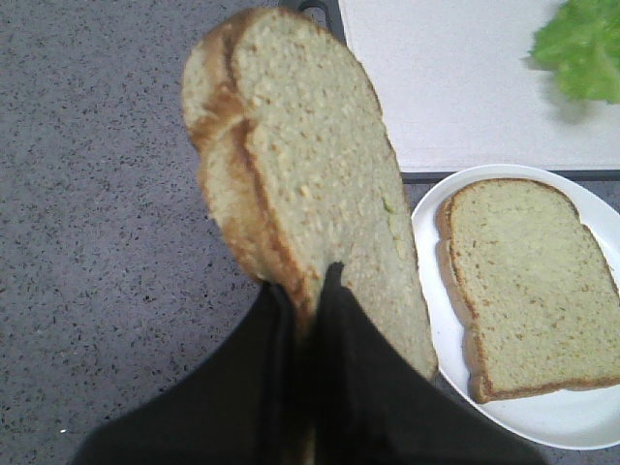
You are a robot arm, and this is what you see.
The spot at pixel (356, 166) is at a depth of 15.1 cm.
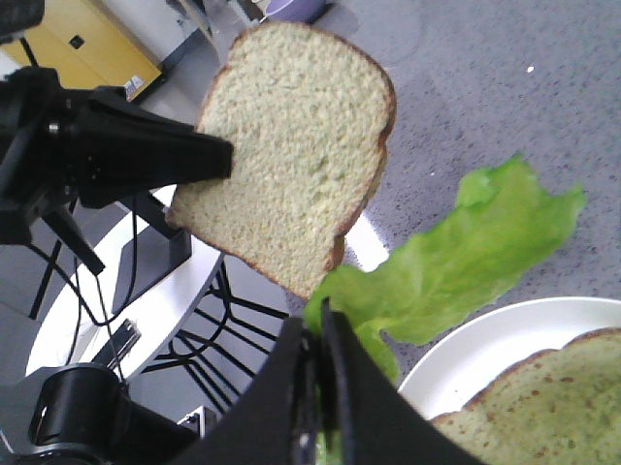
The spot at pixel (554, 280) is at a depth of 27.6 cm.
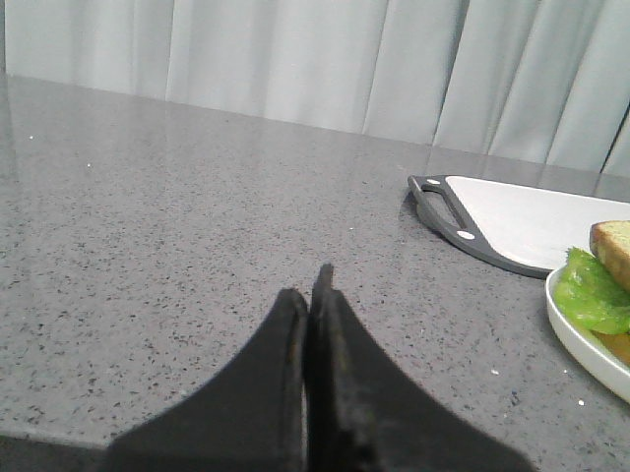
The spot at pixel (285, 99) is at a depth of 76.6 cm.
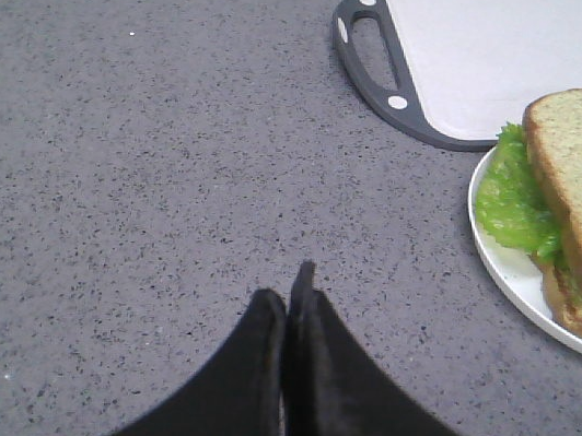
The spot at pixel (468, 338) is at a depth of 29.7 cm.
